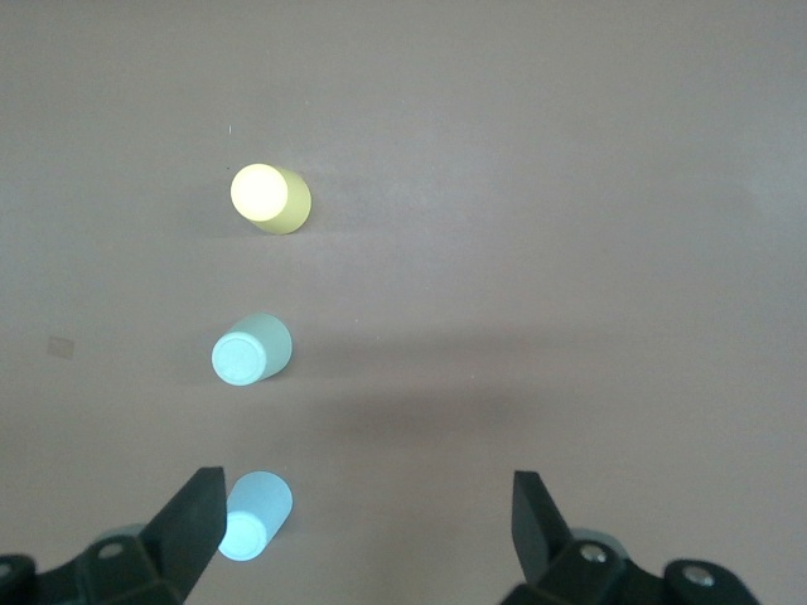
If you pan a magnifier upward starting at the photo's bottom edge, which of the yellow cup at [270, 195] or the pale blue cup at [254, 352] does it pass over first? Return JSON. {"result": "the pale blue cup"}
If you read the photo like a line of Hebrew text, does the pale blue cup at [254, 352] come before or after the middle? Return JSON. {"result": "after"}
